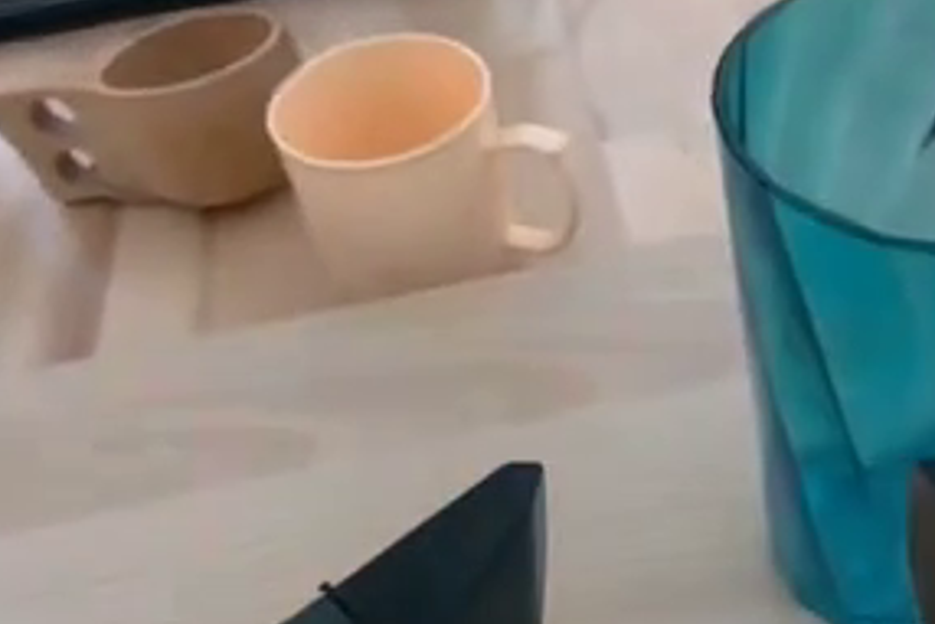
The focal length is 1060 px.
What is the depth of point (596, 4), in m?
0.607
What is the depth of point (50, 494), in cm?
34.4
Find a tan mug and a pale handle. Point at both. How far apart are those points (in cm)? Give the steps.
Tan mug: at (433, 151), depth: about 38.0 cm
Pale handle: at (527, 138), depth: about 39.8 cm
Gap across the image: about 3.3 cm
Depth gap = 39.8 - 38.0 = 1.8 cm
Straight-line distance = sqrt(gap across the image^2 + depth gap^2) = sqrt(3.3^2 + 1.8^2) = 3.8 cm
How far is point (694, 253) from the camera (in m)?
0.395
